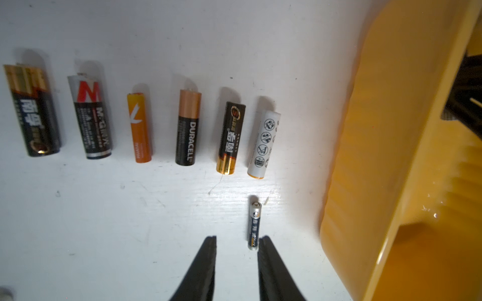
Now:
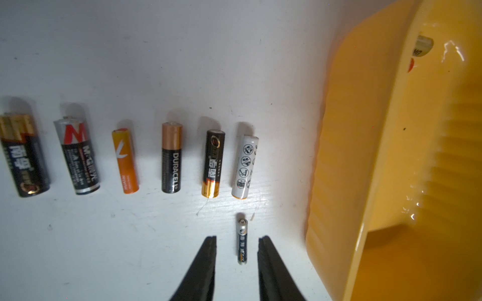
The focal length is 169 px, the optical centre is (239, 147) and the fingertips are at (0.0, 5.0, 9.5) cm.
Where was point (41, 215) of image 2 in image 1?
[50, 179]
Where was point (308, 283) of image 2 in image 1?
[318, 277]
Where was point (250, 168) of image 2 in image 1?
[270, 146]
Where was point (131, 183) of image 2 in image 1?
[144, 152]
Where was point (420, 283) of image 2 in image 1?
[441, 285]
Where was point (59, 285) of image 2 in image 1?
[64, 255]
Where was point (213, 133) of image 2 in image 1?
[234, 103]
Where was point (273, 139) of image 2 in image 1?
[294, 118]
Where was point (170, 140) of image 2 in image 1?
[187, 107]
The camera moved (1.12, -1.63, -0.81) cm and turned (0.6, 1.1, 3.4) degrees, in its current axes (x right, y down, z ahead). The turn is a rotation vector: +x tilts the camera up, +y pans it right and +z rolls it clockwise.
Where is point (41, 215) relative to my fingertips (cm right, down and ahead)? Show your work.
Same point in image 1: (50, 179)
Lens distortion: small, but non-square pixels can throw off triangulation
Depth ≈ 12.3 cm
Right of the camera ≈ -14.4 cm
Down from the camera ≈ 4.6 cm
Offset = (right, down, depth) - fingertips = (-14.4, 4.6, 12.3) - (0.0, 5.0, 9.5) = (-14.4, -0.4, 2.8) cm
If I closed now, would that point be between the fingertips? no
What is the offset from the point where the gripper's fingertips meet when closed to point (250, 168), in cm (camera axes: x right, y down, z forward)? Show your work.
Same point in image 1: (270, 146)
Lens distortion: small, but non-square pixels can throw off triangulation
Depth ≈ 13.1 cm
Right of the camera = (x - centre x) * depth / focal length = (250 - 239) * 13.1 / 169 = 0.9 cm
Down from the camera = (y - centre y) * depth / focal length = (168 - 147) * 13.1 / 169 = 1.6 cm
Offset = (right, down, depth) - fingertips = (0.9, 1.6, 13.1) - (0.0, 5.0, 9.5) = (0.9, -3.4, 3.6) cm
If I closed now, would that point be between the fingertips? no
